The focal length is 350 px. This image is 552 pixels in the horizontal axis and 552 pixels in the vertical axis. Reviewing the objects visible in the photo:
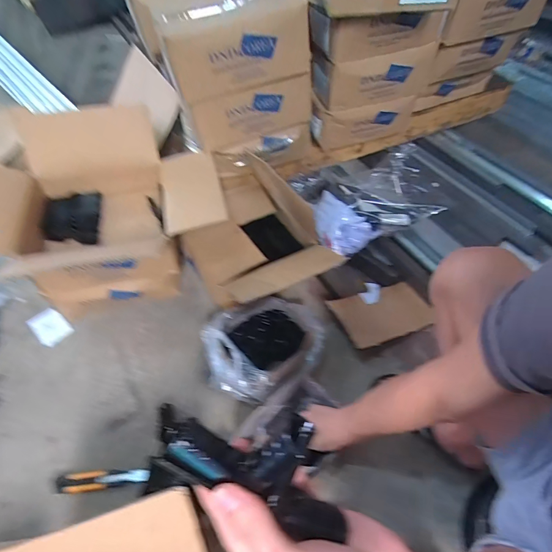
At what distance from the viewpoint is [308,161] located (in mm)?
1096

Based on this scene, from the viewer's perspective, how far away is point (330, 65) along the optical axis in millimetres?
873

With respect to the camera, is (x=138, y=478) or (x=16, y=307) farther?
(x=16, y=307)

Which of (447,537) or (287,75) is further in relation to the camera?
(287,75)

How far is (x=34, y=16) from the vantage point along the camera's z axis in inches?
76.60

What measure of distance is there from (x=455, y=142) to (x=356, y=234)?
0.65 metres

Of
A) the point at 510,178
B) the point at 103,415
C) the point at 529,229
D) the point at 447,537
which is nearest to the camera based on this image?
the point at 447,537

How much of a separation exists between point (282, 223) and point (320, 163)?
11.37 inches

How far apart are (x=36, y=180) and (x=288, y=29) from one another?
68.5cm

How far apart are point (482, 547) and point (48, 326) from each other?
1.00 meters

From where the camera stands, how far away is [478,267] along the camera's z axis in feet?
1.59

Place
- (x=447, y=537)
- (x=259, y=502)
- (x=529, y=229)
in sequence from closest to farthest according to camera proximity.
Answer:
(x=259, y=502) → (x=447, y=537) → (x=529, y=229)

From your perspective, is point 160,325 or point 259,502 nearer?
point 259,502

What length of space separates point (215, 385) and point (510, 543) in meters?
0.55

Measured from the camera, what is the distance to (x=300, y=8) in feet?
2.30

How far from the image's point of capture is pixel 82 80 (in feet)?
5.43

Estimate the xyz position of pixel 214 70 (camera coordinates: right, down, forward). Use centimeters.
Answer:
(-13.0, -43.4, 73.1)

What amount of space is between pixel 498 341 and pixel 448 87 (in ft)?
3.69

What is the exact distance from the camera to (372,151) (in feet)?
3.96

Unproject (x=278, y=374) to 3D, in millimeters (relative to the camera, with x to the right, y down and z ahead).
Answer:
(4, 205, 720)

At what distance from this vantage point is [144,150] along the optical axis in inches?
33.87

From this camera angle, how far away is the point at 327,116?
98.9 centimetres

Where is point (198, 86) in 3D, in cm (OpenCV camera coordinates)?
(-16.8, -41.0, 75.1)
